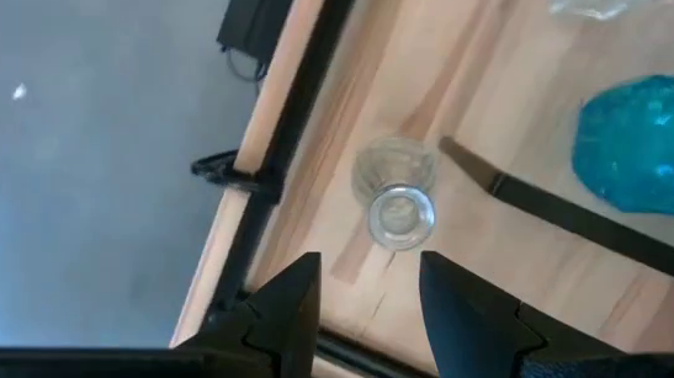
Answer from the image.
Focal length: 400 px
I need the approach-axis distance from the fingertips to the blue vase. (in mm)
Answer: 83
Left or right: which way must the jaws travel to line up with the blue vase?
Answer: right
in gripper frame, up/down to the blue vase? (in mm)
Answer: 19 up
